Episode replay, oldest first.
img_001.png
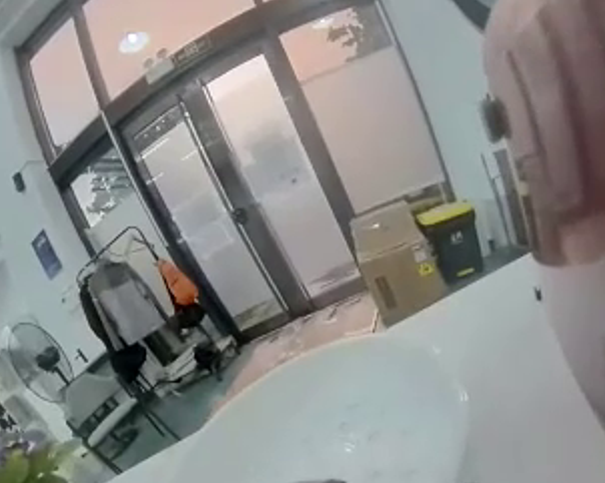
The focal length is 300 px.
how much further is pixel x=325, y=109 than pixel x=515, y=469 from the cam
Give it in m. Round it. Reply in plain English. Along the depth axis, pixel x=325, y=109 lies beyond pixel x=515, y=469 by 2.6 meters.
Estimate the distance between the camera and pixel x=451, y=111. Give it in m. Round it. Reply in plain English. Pixel x=451, y=111 appears at a camera distance of 2.2 meters.
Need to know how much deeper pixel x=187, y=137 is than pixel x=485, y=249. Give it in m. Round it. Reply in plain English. Pixel x=187, y=137 is farther from the camera than pixel x=485, y=249 by 0.6 meters.
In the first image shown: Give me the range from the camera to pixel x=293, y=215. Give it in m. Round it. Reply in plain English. Pixel x=293, y=215 is at a depth of 2.8 meters.
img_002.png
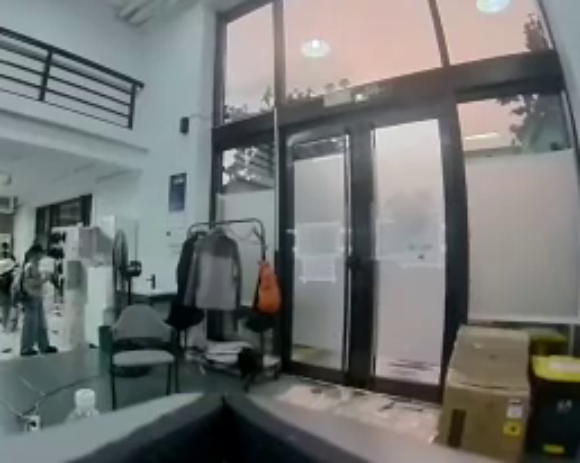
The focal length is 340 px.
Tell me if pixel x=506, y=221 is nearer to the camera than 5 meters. yes
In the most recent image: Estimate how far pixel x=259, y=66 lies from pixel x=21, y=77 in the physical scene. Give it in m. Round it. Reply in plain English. Pixel x=259, y=66 lies at a distance from pixel x=21, y=77 of about 2.8 meters.
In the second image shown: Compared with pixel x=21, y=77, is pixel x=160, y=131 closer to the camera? no
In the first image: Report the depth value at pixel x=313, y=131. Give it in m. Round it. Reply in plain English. Pixel x=313, y=131 has a depth from the camera of 2.7 meters.
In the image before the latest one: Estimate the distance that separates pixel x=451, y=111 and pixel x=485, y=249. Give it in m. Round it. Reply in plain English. The vector from pixel x=451, y=111 to pixel x=485, y=249 has a length of 1.1 meters.
